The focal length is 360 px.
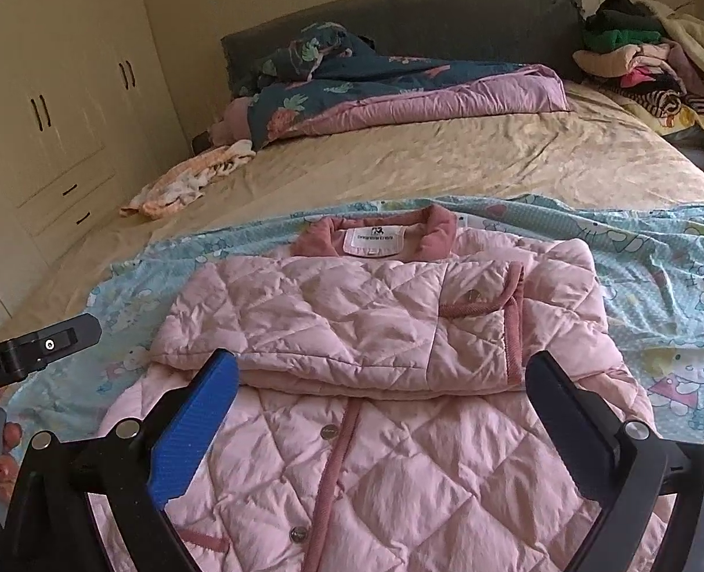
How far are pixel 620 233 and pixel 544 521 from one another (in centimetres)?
40.1

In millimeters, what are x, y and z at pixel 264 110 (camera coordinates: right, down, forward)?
(-371, -704, 1298)

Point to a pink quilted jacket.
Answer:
(385,397)

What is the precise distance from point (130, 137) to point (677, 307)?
9.373 ft

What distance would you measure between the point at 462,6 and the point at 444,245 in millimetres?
1727

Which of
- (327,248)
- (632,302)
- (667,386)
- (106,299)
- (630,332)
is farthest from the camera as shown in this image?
(106,299)

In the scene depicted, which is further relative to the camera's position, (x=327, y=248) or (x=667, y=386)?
(x=327, y=248)

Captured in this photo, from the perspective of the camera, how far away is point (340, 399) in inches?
12.47

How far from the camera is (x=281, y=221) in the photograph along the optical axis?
25.01 inches

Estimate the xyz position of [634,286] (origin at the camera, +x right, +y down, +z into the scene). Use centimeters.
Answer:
(34.6, 0.9, 34.0)

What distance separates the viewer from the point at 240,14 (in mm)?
1799

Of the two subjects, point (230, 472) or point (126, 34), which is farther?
point (126, 34)

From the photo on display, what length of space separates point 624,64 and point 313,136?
1.344 meters

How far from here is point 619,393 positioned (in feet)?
0.731

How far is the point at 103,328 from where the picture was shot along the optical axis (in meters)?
0.557

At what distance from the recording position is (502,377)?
25.1cm

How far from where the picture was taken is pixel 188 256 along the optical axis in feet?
2.200

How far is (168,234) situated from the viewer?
84.4cm
